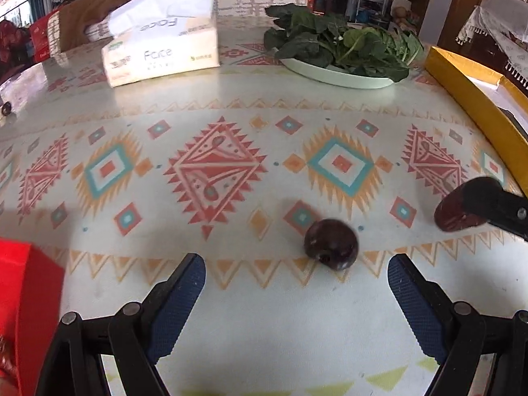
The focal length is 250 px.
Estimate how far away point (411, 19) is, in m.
2.435
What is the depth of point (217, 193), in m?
0.154
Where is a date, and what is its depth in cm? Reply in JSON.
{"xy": [452, 211], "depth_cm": 13.0}
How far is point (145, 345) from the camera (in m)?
0.055
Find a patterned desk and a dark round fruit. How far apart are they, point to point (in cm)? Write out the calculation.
Patterned desk: pixel (256, 319), depth: about 11.0 cm
Dark round fruit: pixel (330, 244), depth: about 11.7 cm
Offset in the image plane: about 5.2 cm
Depth offset = 11.7 - 11.0 = 0.7 cm
Distance = sqrt(offset in the image plane^2 + depth offset^2) = sqrt(5.2^2 + 0.7^2) = 5.2 cm
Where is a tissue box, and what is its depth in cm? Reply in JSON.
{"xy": [161, 53], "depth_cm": 21.5}
